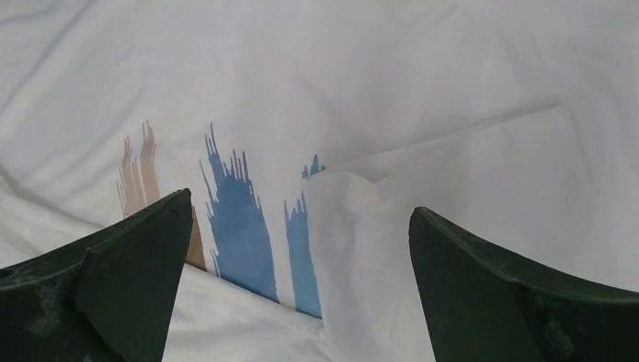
the spot at <287, 45> or the spot at <26, 75> farther away: spot at <26, 75>
distance camera to the spot at <579, 162> (cm): 21.2
the spot at <303, 320> depth estimate (cm): 26.2
the spot at <419, 194> or the spot at <190, 81> in front: spot at <419, 194>
depth reading for the spot at <51, 230> (cm): 33.0
distance between the spot at <287, 45> and the spot at <303, 320> (cm): 18.3
true distance the spot at <579, 162> to the spot at <190, 81> (cm): 25.4
distance the spot at <51, 230> to the spot at <419, 194> (cm): 30.6
